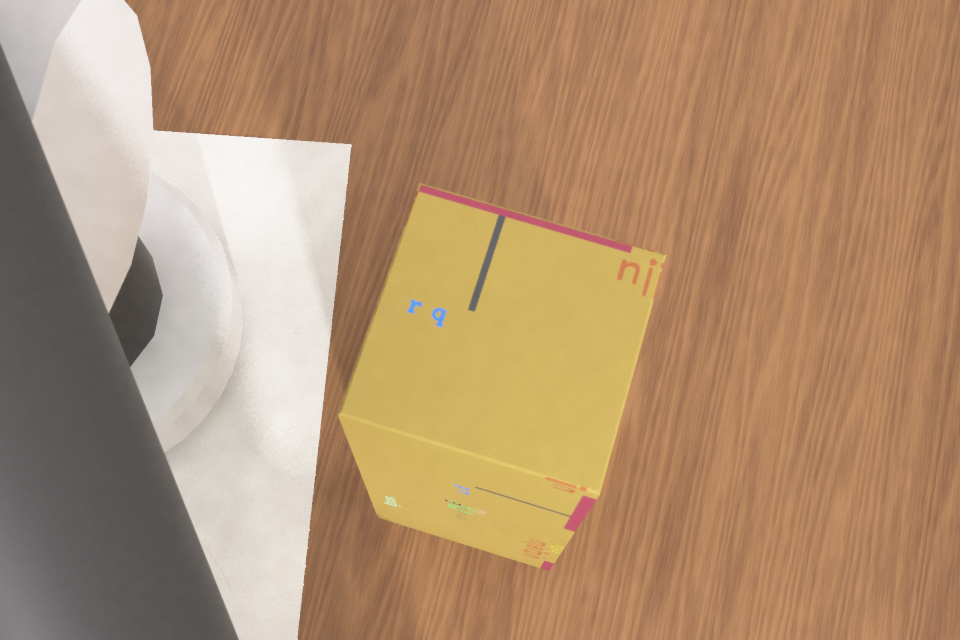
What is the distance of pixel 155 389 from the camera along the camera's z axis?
0.497m

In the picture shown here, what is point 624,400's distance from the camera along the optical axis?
1.123ft

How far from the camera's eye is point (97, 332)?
0.848 feet

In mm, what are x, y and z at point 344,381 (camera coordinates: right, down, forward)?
(-59, 27, 537)

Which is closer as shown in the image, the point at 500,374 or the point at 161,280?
the point at 500,374

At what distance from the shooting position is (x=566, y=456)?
0.337 metres

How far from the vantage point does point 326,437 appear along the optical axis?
529 millimetres

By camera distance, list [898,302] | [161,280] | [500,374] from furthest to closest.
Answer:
[898,302] > [161,280] > [500,374]

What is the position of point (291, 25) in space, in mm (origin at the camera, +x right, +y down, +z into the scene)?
(-90, -141, 590)

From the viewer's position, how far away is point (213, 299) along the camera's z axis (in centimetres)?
51.0

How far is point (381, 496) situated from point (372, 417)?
0.413 feet

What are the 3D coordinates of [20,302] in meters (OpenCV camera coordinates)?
(-0.088, -0.003, 0.237)

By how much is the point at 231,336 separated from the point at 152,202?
6.7cm

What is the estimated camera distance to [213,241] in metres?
0.519

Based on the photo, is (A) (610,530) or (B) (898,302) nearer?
(A) (610,530)

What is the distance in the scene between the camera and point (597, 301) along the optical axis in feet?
1.151

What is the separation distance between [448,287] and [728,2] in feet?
1.034

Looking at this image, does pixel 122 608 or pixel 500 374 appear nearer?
pixel 122 608

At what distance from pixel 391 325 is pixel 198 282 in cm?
18.9

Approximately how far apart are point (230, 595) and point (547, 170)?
23.5 cm

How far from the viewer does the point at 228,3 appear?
59.3 centimetres

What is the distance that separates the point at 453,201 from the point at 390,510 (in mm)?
171

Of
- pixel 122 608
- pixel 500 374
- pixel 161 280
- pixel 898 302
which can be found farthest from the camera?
pixel 898 302
